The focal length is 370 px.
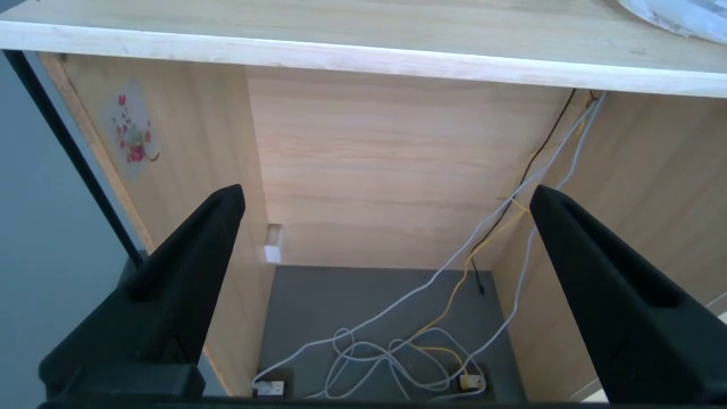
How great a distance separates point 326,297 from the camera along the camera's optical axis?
1.212 meters

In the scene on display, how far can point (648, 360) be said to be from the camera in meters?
0.081

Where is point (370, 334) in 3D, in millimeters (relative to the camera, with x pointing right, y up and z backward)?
(14, -366, -1146)

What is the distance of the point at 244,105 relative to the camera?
2.552 feet

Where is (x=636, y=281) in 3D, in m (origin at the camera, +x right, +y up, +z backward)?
(0.066, -0.016, -0.093)

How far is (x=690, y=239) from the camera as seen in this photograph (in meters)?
0.621

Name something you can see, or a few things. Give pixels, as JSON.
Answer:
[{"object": "cables", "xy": [390, 356]}]

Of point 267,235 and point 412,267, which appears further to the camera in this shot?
point 412,267

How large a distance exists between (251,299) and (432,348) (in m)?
0.553

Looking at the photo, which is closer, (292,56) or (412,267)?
(292,56)

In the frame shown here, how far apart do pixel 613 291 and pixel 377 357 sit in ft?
3.564

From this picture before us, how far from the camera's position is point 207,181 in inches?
22.51

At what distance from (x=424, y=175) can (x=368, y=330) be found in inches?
19.76

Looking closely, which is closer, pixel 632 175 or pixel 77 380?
pixel 77 380

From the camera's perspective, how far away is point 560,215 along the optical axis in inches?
4.55

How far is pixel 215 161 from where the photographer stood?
607 millimetres

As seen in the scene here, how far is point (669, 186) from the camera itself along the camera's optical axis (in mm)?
659

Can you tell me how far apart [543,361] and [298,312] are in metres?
0.704
